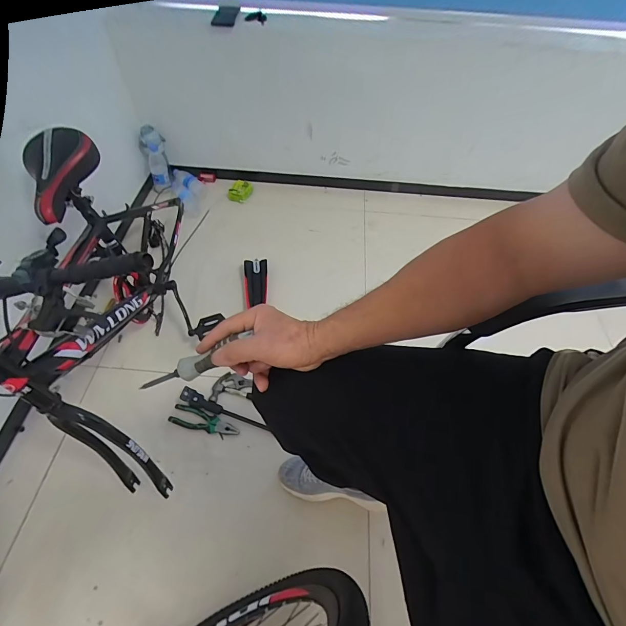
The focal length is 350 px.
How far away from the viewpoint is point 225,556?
0.80 metres

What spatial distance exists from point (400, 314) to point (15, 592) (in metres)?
0.97

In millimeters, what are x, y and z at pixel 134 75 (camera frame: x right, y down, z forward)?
(-660, -880, 1285)

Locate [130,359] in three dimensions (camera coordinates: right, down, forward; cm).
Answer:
(-53.5, 13.8, 102.1)

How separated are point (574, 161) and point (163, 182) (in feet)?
4.98

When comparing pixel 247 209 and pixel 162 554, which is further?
pixel 247 209

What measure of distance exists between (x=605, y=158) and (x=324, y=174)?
1.31 meters

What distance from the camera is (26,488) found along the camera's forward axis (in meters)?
0.82

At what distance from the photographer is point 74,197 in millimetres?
777

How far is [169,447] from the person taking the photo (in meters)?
0.89

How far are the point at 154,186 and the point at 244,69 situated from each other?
0.58m

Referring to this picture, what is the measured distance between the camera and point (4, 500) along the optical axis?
805 millimetres

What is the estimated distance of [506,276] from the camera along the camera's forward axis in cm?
31.2

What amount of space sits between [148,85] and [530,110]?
4.348ft

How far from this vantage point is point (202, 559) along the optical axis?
0.79m

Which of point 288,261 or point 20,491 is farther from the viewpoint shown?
point 288,261

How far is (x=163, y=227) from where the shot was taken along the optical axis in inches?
49.64

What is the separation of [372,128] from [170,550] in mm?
1285

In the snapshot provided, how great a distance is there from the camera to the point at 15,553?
746mm

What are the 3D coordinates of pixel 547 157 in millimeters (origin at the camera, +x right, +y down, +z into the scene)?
(819, -544, 1212)

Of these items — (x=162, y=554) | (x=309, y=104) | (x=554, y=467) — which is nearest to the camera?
(x=554, y=467)

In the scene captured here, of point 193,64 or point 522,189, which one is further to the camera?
point 522,189

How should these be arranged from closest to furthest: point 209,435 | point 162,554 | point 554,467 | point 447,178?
point 554,467 → point 162,554 → point 209,435 → point 447,178
